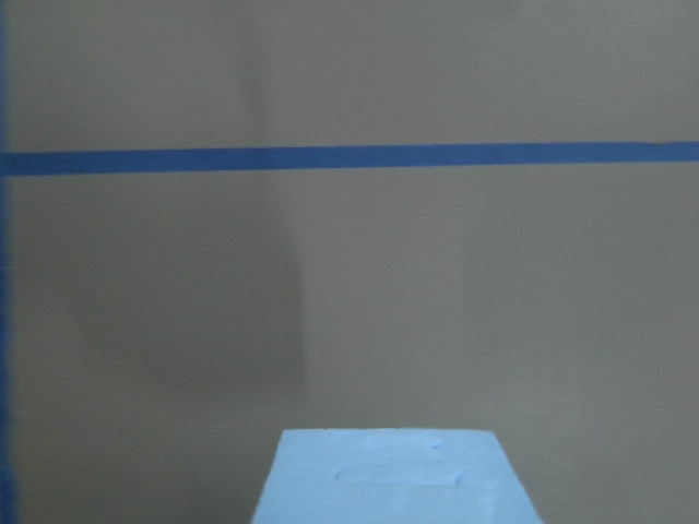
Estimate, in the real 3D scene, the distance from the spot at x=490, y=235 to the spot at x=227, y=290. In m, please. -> Roughly 0.129 m in a straight line.
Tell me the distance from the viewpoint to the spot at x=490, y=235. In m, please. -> Somewhere near 0.248 m.
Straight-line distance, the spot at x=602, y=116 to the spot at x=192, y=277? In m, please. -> About 0.212 m.
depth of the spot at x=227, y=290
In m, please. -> 0.238 m.
